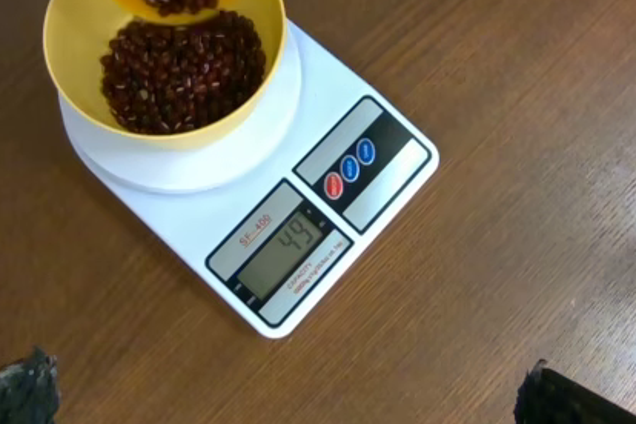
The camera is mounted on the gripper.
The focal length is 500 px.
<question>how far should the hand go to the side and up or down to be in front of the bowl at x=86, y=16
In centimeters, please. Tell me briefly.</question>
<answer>Slide 11.1 cm left and 5.1 cm up.</answer>
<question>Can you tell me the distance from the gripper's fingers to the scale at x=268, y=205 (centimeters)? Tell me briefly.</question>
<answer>The scale is 19.7 cm away.</answer>
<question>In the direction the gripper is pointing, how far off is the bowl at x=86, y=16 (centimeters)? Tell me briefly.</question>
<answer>About 21.6 cm, forward only.</answer>
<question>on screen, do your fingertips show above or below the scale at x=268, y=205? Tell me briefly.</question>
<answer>In the camera image, the fingertips are below the scale at x=268, y=205.</answer>
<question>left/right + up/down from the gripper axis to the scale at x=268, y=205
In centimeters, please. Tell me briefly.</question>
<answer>It's 1.5 cm left and 5.0 cm down.</answer>
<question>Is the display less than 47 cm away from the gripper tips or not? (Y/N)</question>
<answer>Y</answer>
